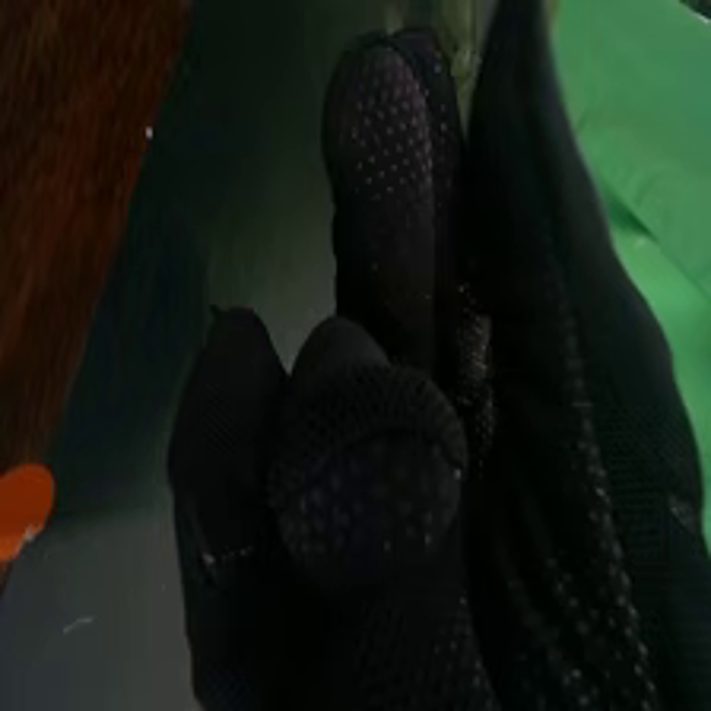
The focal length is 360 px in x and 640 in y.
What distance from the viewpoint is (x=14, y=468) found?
7.4 cm

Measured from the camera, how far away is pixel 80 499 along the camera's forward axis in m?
0.095

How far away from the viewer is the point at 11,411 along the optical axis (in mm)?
71

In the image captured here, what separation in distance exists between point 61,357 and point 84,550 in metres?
0.041

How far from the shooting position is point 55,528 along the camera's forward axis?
9.3 centimetres

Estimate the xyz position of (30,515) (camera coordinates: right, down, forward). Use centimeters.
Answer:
(-7.3, 2.0, 7.9)

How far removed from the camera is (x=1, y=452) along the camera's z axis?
0.236 ft

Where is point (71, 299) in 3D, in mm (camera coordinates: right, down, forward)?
(-60, -6, 74)

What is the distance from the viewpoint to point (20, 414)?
7.3cm

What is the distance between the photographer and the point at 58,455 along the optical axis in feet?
0.292

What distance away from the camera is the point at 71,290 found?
0.074 m

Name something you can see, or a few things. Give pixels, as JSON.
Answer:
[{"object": "green stem", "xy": [461, 30]}]
